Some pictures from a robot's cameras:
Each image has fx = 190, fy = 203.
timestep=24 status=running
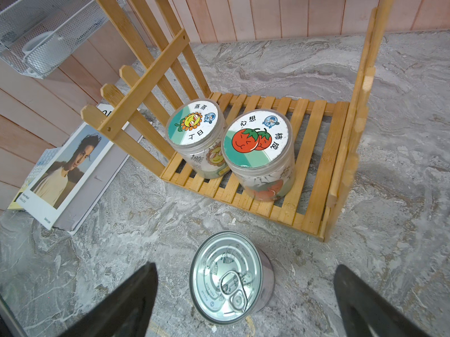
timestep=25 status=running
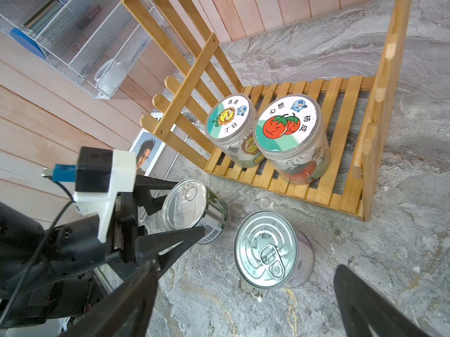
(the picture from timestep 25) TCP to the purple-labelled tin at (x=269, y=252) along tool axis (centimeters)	8
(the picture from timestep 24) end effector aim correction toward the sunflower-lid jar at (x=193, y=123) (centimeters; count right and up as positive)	(-7, 2)
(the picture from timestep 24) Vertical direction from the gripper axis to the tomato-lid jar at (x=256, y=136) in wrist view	up
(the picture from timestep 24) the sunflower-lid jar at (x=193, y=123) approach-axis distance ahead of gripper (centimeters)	19
